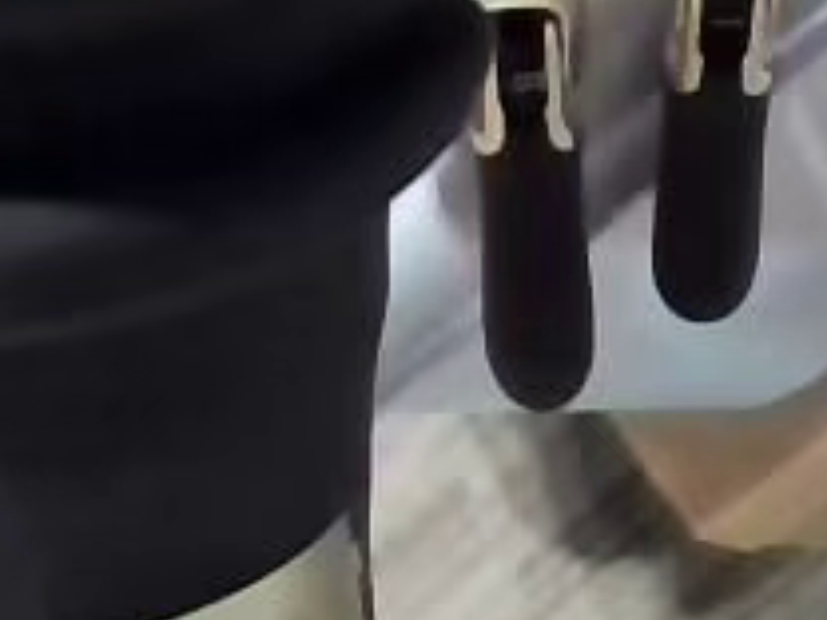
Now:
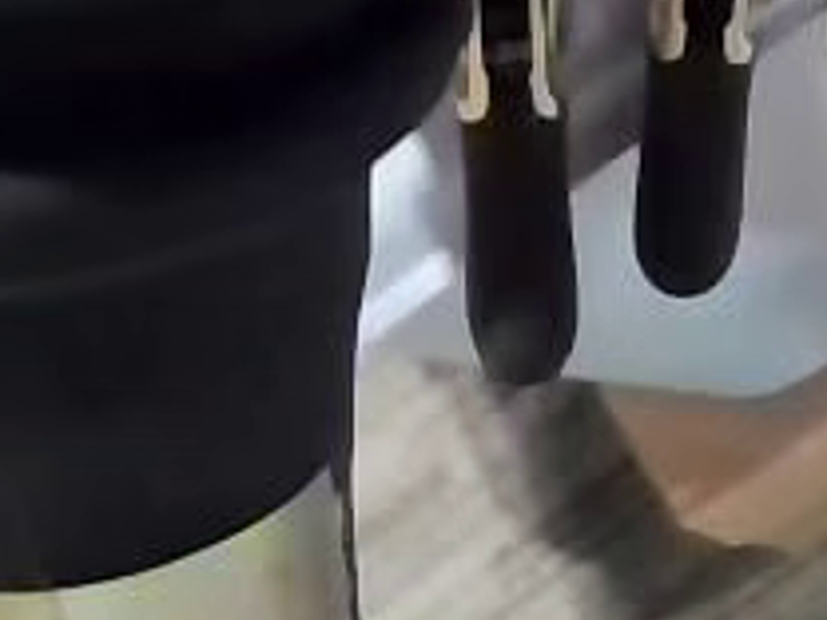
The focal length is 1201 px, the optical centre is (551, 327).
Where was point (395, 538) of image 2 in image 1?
[418, 556]
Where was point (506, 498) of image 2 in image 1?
[526, 508]
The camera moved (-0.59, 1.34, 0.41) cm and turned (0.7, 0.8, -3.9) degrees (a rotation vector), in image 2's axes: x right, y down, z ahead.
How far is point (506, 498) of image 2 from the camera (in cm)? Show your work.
Match in image 1: (526, 508)
Lens distortion: small
Corrected for the turn = (526, 508) rotated by (-0.7, -0.8, 3.9) degrees = (496, 520)
Disparity in y = 520 - 498 = 22 px
Pixels from centre = 520 - 327 = 193 px
Depth = (focal length * move down - pixels from centre * move ahead) / disparity = (1201 * 1.34 - 193 * 0.41) / 22 = (1609.34 - 79.13) / 22 = 1530.21 / 22 = 69.6 cm
